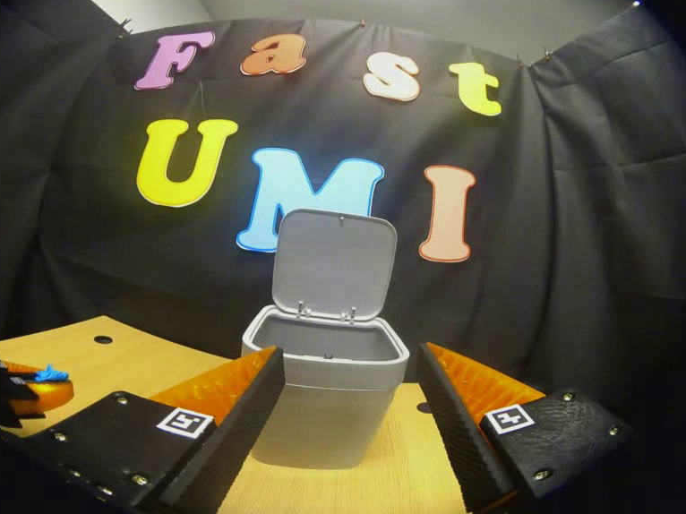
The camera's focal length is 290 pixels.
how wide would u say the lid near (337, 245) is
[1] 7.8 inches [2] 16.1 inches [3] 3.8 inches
1
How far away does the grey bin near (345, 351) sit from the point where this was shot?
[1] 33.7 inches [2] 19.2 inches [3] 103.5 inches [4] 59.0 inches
2
